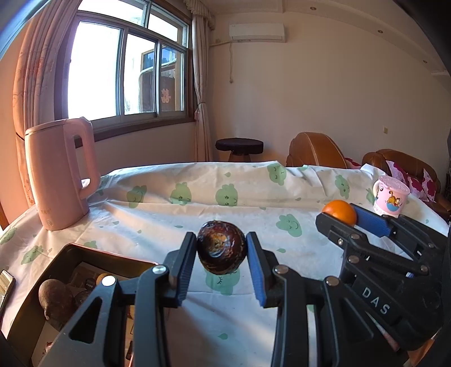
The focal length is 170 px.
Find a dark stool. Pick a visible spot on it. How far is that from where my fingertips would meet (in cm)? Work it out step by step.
Where the fingertips would meet: pixel (220, 238), depth ≈ 13.1 cm
Dark stool: pixel (241, 147), depth ≈ 192.8 cm
Forward = object depth - fingertip depth = 192.8 - 13.1 = 179.7 cm
Right of the fingertips ≈ 24.6 cm
Down from the fingertips ≈ -56.4 cm
Total distance = √(forward² + right² + down²) = √(179.7² + 24.6² + (-56.4)²) = 189.9 cm
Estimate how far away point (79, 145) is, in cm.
78.7
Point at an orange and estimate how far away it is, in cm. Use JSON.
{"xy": [338, 209], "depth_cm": 12.3}
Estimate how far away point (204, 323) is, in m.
0.13
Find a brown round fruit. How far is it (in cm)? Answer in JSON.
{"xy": [221, 242], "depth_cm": 11.3}
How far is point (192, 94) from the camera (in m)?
2.01
